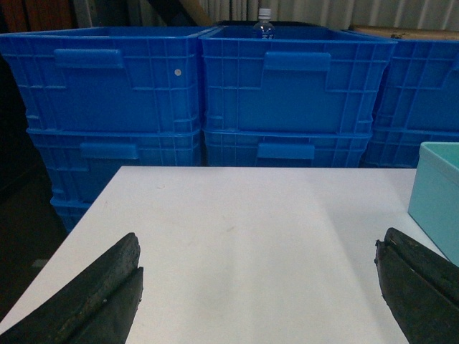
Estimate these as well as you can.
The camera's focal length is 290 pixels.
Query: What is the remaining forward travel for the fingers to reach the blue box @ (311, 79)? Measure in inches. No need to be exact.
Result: 17
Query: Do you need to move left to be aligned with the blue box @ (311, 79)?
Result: Nope
